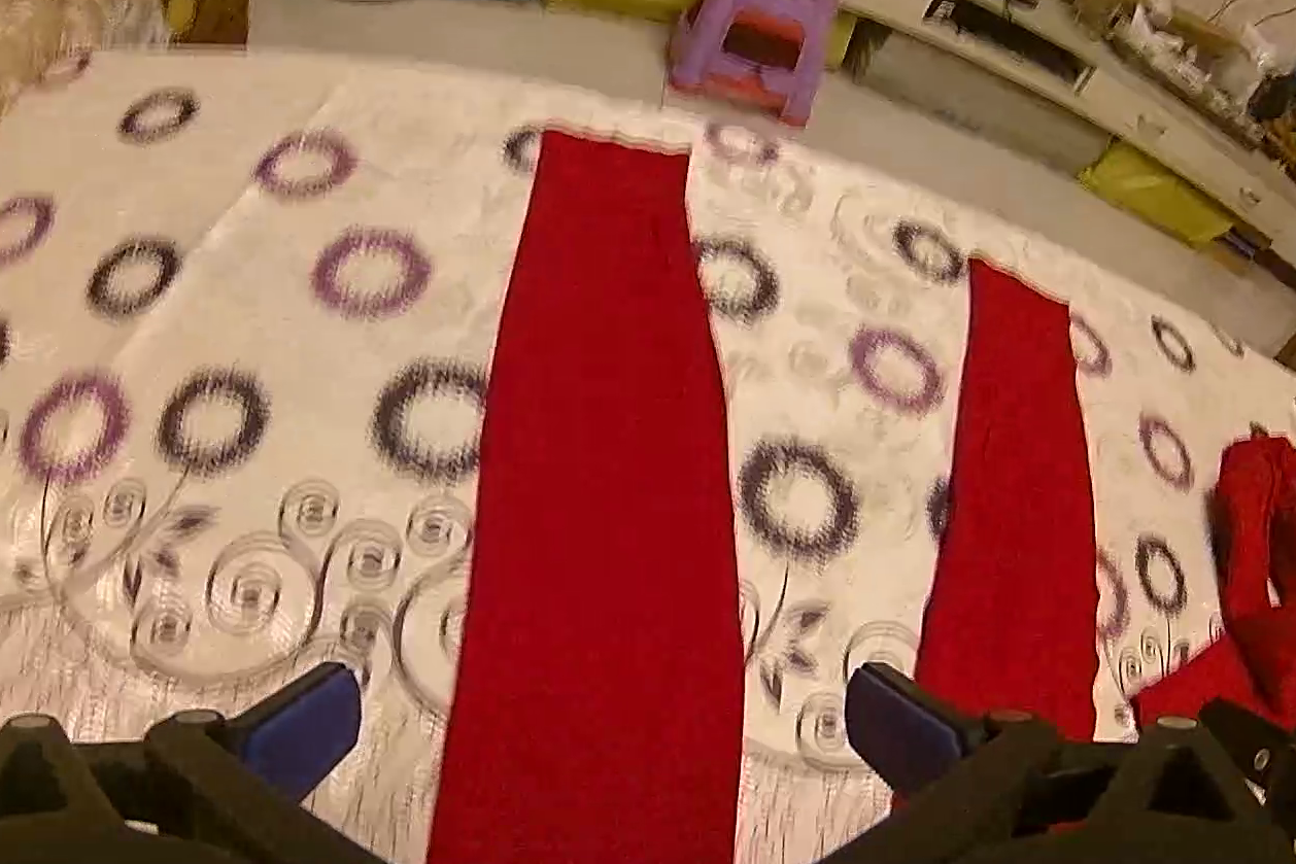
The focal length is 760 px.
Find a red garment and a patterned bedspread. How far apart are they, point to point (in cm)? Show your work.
Red garment: pixel (598, 706), depth ~ 30.4 cm
Patterned bedspread: pixel (129, 446), depth ~ 31.6 cm
Offset in the image plane ~ 25.2 cm
Depth offset = 31.6 - 30.4 = 1.2 cm
Straight-line distance = sqrt(offset in the image plane**2 + depth offset**2) = sqrt(25.2**2 + 1.2**2) = 25.2 cm
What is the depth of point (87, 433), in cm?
31.4
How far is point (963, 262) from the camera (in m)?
0.517
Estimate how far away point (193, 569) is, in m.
0.296
